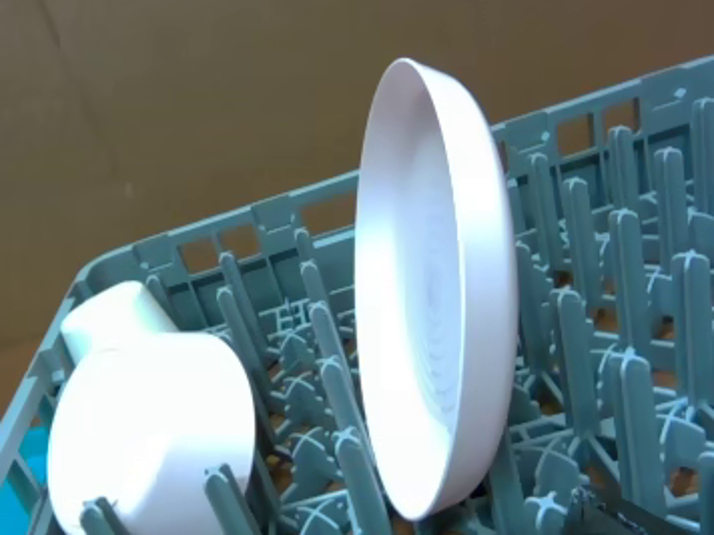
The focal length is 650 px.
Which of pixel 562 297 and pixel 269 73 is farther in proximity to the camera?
pixel 269 73

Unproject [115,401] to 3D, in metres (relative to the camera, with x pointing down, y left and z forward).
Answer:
(0.062, 0.111, 0.285)

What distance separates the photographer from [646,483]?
27.8 cm

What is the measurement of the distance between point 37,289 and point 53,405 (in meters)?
0.31

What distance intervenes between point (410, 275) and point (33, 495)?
0.742ft

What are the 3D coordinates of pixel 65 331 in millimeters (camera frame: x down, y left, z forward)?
(38, 174, 366)

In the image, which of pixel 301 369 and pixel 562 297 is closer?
pixel 562 297

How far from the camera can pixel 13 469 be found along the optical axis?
0.965 feet

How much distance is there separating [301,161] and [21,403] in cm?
34.8

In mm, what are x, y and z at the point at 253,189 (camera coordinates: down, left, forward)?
(-72, 96, 597)

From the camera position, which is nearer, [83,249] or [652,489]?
[652,489]

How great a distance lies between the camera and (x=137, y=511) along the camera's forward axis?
10.16 inches

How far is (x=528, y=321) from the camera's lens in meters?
0.39

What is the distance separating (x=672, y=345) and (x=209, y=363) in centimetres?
24.8

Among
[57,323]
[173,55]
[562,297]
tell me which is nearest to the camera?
[562,297]

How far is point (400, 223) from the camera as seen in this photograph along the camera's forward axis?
0.36 metres

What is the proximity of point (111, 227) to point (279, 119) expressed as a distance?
190 mm

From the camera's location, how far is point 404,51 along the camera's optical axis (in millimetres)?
566

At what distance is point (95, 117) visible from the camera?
1.799 feet

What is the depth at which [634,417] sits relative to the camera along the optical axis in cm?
26.6

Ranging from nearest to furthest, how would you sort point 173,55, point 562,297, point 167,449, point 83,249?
point 167,449
point 562,297
point 173,55
point 83,249

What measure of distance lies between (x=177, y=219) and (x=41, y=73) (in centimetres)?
17.5

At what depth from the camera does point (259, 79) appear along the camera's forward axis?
1.825 ft
